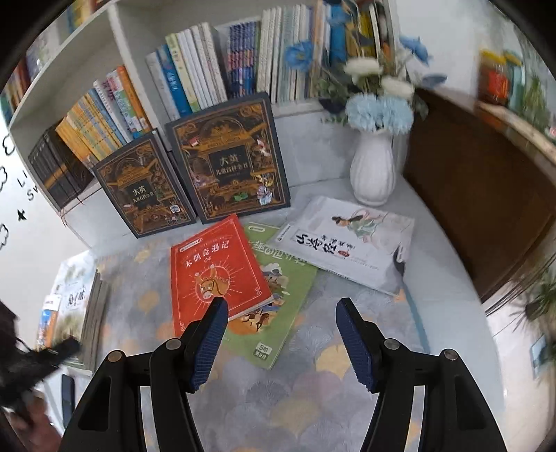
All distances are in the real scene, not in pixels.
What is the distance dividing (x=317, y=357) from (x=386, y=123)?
1.102 feet

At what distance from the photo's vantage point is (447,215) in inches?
12.11

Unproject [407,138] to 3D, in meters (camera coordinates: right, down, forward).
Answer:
(0.282, -0.241, 0.370)

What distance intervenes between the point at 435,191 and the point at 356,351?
0.397 metres

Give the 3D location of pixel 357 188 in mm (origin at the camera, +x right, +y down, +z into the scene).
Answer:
(146, -111, 383)

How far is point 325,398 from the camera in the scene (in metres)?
0.207

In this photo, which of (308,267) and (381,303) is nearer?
(381,303)

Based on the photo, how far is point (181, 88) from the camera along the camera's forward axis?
305mm

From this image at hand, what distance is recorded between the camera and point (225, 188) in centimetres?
39.8

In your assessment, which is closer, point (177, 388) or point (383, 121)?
point (177, 388)

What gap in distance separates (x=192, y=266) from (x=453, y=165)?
1.622ft

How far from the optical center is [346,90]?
0.894ft

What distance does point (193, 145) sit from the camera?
33.7 cm

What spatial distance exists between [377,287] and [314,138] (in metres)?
0.307

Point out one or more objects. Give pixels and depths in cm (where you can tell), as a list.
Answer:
- phone (67, 393)
- bookshelf (120, 43)
- green book (278, 302): 29.5 cm
- white vase (371, 170): 33.3 cm
- brown cabinet (479, 194)
- white book (350, 243): 33.4 cm

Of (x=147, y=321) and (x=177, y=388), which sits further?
(x=147, y=321)

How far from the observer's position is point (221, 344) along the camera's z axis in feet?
0.901

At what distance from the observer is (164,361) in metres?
0.062
